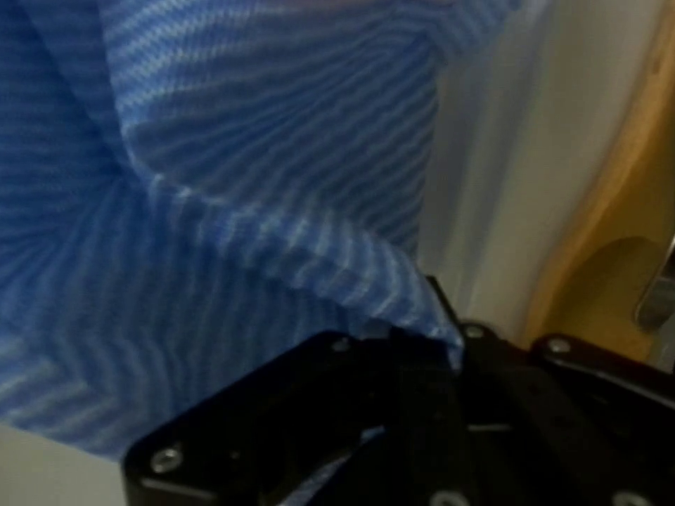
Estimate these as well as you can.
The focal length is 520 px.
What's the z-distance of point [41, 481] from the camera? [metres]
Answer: Approx. 0.215 m.
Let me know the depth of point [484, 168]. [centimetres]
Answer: Approx. 21.3 cm.
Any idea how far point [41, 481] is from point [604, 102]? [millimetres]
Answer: Approx. 279 mm.
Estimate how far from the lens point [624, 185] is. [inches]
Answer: Approx. 8.0 in.
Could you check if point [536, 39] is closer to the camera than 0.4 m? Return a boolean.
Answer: True
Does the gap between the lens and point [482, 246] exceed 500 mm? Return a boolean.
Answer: False
